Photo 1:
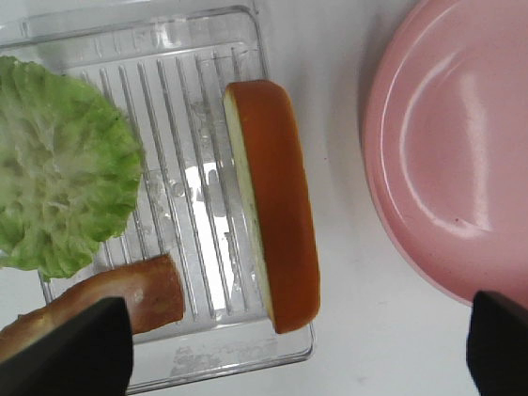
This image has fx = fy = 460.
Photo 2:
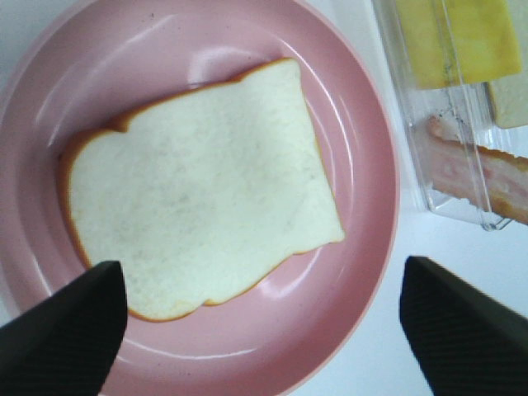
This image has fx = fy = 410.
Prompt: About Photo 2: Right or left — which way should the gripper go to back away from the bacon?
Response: Left.

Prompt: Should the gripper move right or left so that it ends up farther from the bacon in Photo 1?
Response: Right.

